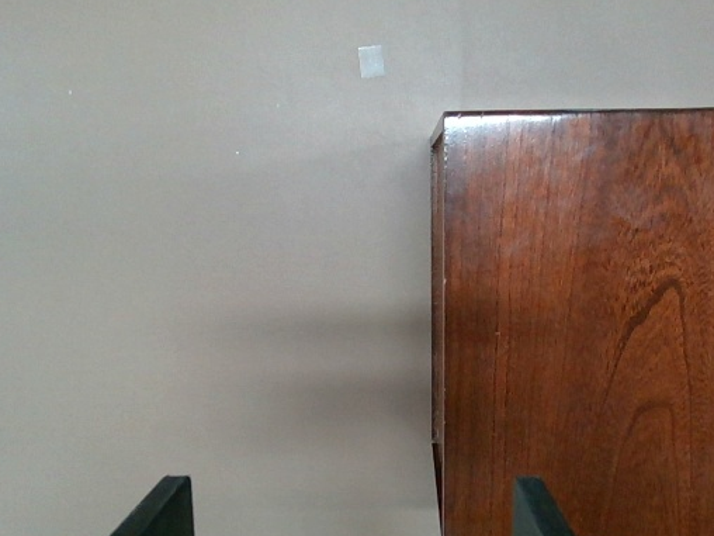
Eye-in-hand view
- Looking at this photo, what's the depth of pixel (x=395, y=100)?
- 0.559 meters
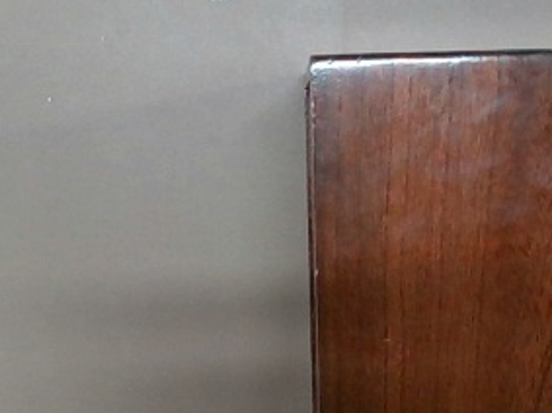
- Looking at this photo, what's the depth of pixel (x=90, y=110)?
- 0.597 meters
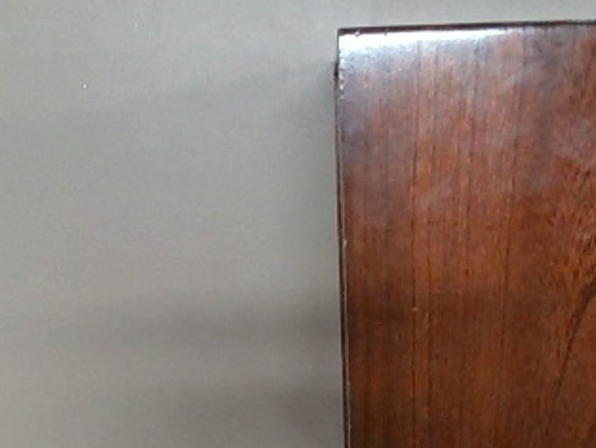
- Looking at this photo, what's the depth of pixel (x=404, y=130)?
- 0.391 meters
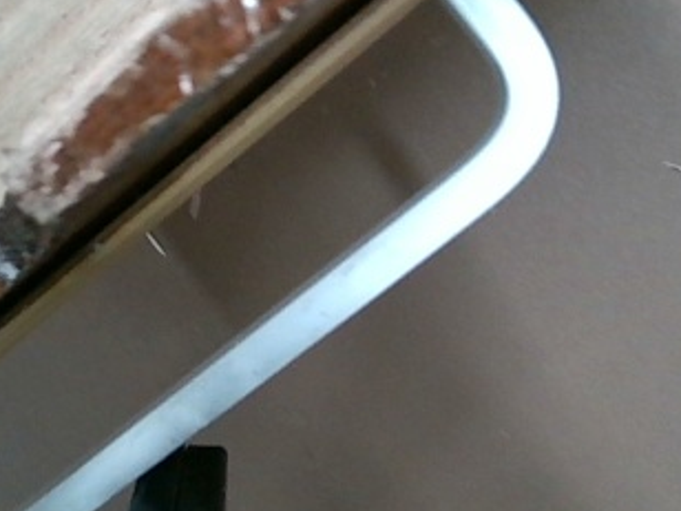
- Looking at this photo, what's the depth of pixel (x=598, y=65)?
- 0.266 meters
